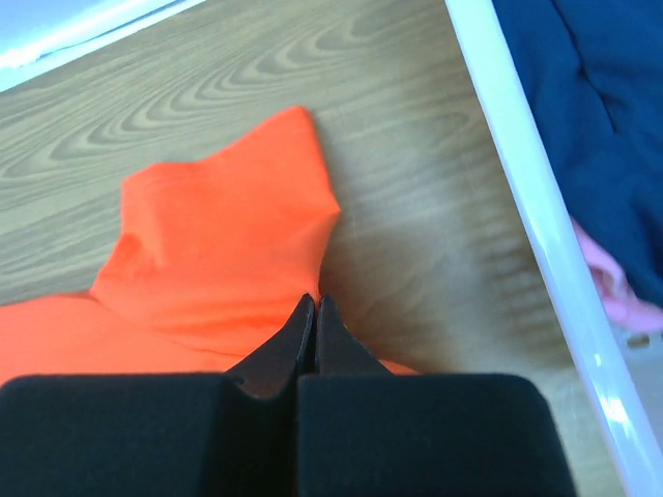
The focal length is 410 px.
How far is the point at x=94, y=184 from me, looking through this camera? No need to be exact. roughly 29 cm
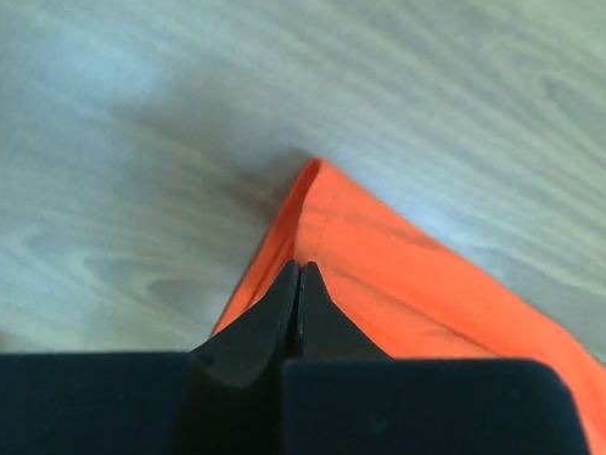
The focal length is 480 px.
How far is the point at x=153, y=315 from me, looking through this camera? No need to be exact. roughly 21 cm
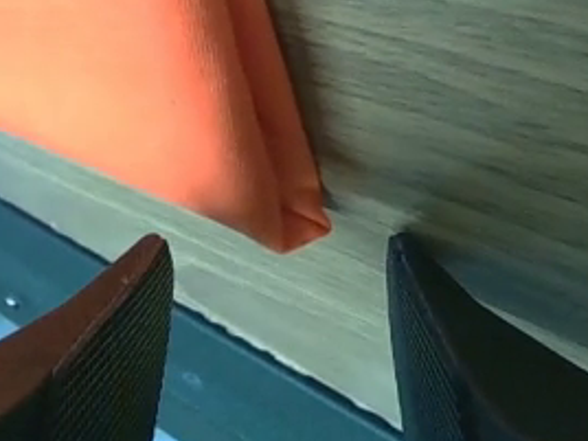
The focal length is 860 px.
How far is the point at x=198, y=420 from me, looking through this camera? No need to be exact. roughly 35 cm
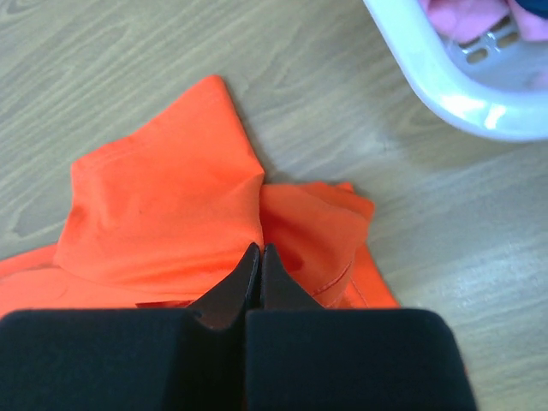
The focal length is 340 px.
How far is the point at x=130, y=161 from me, looking through this camera? No need to be exact. roughly 26 cm
